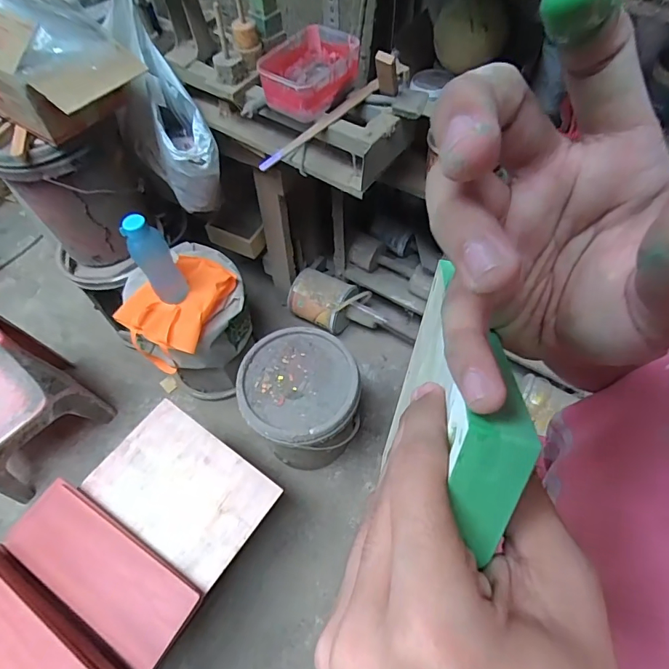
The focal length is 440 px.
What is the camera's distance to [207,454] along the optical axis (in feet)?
3.621

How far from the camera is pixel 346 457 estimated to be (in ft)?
4.602

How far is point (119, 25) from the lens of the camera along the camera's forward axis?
1.003 m

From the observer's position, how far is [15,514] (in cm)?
135.1

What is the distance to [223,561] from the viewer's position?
0.955 m

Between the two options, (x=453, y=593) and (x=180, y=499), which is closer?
(x=453, y=593)

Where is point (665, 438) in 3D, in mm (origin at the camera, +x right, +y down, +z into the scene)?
(160, 51, 215)

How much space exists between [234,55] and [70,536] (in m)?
1.075

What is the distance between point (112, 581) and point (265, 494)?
340 mm

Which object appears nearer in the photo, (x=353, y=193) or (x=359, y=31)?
(x=353, y=193)

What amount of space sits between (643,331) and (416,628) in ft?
0.362

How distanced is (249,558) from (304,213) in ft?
3.711

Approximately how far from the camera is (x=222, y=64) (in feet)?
3.113

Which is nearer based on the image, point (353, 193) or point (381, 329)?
point (353, 193)

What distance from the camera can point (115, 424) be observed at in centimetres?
149.8

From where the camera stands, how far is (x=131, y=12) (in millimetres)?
973

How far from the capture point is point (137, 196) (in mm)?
1250

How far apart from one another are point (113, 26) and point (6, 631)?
4.082ft

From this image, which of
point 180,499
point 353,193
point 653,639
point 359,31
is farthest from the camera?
point 359,31

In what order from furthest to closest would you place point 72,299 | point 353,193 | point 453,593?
point 72,299 → point 353,193 → point 453,593

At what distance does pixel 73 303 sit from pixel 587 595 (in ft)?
7.004

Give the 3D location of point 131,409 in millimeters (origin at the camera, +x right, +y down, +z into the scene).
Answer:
(-697, 256, 1522)

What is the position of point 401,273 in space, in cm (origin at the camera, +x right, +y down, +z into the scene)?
(23.8, -21.5, 156.8)
